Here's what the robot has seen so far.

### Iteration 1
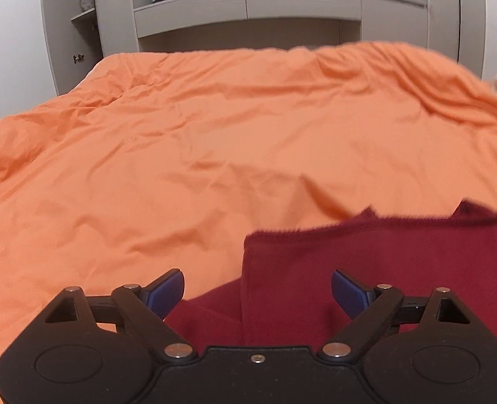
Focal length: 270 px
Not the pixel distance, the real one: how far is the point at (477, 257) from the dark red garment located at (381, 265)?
11.3cm

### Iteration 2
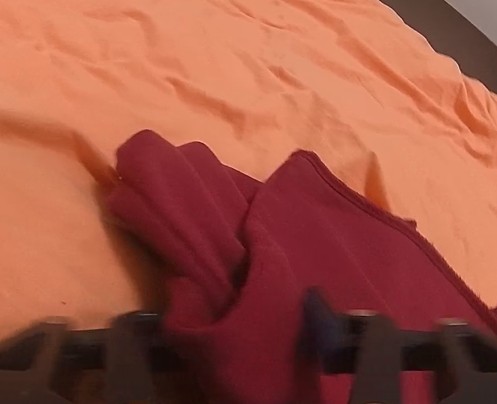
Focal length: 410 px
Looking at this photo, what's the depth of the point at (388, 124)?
55.8cm
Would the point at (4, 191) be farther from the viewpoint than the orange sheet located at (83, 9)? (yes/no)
No
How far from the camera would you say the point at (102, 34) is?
33.9cm
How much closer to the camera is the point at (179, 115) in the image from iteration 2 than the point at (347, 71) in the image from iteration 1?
29.7cm
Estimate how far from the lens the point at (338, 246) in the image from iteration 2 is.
24.8cm
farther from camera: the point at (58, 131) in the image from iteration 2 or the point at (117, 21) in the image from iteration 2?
The point at (117, 21) in the image from iteration 2
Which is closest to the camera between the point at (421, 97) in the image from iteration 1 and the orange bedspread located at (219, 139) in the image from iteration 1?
The orange bedspread located at (219, 139) in the image from iteration 1
